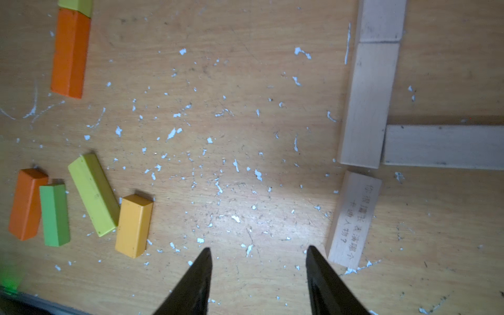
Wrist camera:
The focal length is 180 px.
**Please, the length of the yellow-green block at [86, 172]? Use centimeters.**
8.9 cm

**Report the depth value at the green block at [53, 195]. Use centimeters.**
22.3 cm

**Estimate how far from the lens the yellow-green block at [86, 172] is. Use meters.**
0.206 m

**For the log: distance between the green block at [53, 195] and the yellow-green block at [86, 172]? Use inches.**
2.7 in

